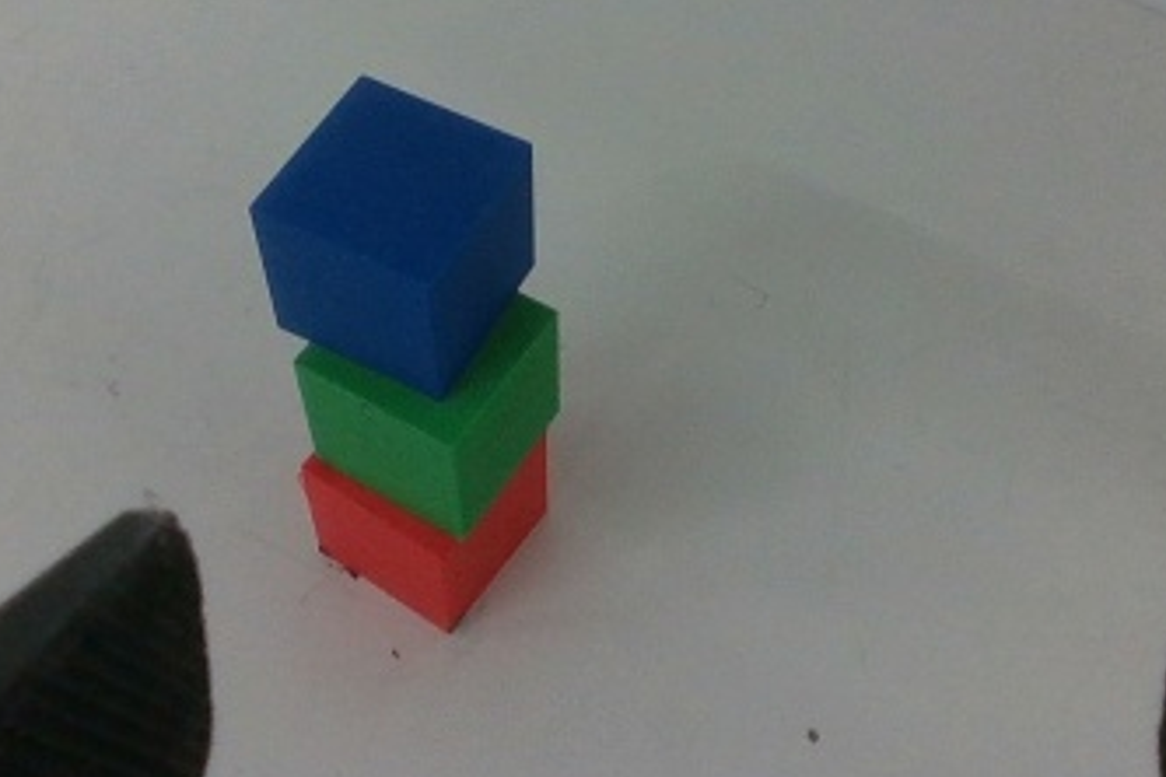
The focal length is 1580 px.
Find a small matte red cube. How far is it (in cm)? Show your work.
Location: (435, 568)
Endpoints: (322, 551), (528, 532)
Size in pixels = √((528 - 322)² + (551 - 532)²) = 207 px
Real size ≈ 6.1 cm
Distance from the camera = focal length · real size / size in pixels = 1580 · 6.1 / 207 = 46.6 cm
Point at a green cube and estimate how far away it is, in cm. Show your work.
Location: (435, 453)
Endpoints: (324, 457), (558, 400)
Size in pixels = √((558 - 324)² + (457 - 400)²) = 241 px
Real size ≈ 6.5 cm
Distance from the camera = focal length · real size / size in pixels = 1580 · 6.5 / 241 = 42.6 cm
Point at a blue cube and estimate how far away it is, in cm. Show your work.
Location: (397, 201)
Endpoints: (277, 178), (516, 286)
Size in pixels = √((516 - 277)² + (286 - 178)²) = 262 px
Real size ≈ 6.5 cm
Distance from the camera = focal length · real size / size in pixels = 1580 · 6.5 / 262 = 39.2 cm
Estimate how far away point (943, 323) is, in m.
0.542
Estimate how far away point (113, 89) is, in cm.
59.2
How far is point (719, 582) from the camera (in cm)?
47.5
